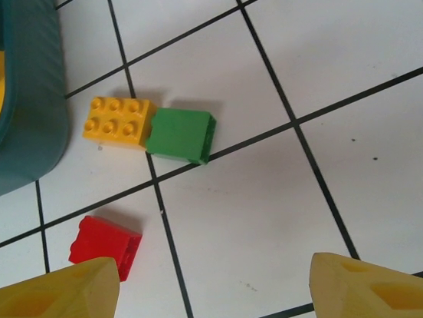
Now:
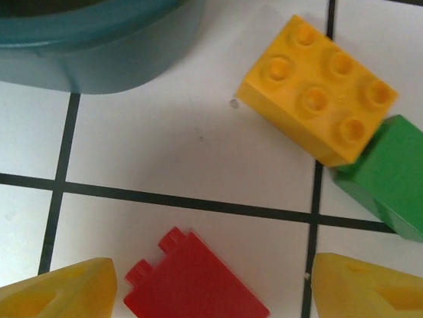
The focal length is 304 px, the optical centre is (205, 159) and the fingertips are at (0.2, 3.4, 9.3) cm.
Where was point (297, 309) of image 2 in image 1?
[163, 227]
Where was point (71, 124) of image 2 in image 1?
[39, 196]
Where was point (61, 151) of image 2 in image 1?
[39, 211]
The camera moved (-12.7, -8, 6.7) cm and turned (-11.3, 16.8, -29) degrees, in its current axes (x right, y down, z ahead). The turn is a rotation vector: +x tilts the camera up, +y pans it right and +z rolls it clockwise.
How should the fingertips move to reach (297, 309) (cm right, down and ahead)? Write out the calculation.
In image 1: (163, 227)
Lens distortion: small
With the camera's turn undone = (163, 227) rotated by (11.3, -16.8, 29) degrees = (55, 117)
Shift in x = 55 - 297 = -242 px
Pixels from centre = 55 - 205 = -150 px
Depth = (focal length × move right - pixels from centre × move ahead) / shift = (304 × (-12.7) - (-150) × 6.7) / (-242) = (-3860.8 - (-1005)) / (-242) = -2855.8 / (-242) = 11.8 cm
Right of the camera = (x - centre x) × depth / focal length = (297 - 205) × 11.8 / 304 = 3.6 cm
Down from the camera = (y - centre y) × depth / focal length = (309 - 159) × 11.8 / 304 = 5.8 cm
From the fingertips = (right, down, depth) - fingertips = (3.6, 5.8, 11.8) - (0.2, 3.4, 9.3) = (3.4, 2.4, 2.5) cm
Between the fingers? no
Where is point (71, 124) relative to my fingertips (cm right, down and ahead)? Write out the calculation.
In image 1: (39, 196)
Lens distortion: small
With the camera's turn undone = (39, 196) rotated by (11.3, -16.8, 29) degrees = (-86, 4)
Shift in x = -86 - 71 = -157 px
Pixels from centre = -86 - 205 = -291 px
Depth = (focal length × move right - pixels from centre × move ahead) / shift = (304 × (-12.7) - (-291) × 6.7) / (-157) = (-3860.8 - (-1949.7)) / (-157) = -1911.1 / (-157) = 12.2 cm
Right of the camera = (x - centre x) × depth / focal length = (71 - 205) × 12.2 / 304 = -5.4 cm
Down from the camera = (y - centre y) × depth / focal length = (124 - 159) × 12.2 / 304 = -1.4 cm
From the fingertips = (right, down, depth) - fingertips = (-5.4, -1.4, 12.2) - (0.2, 3.4, 9.3) = (-5.6, -4.8, 2.9) cm
Between the fingers? no
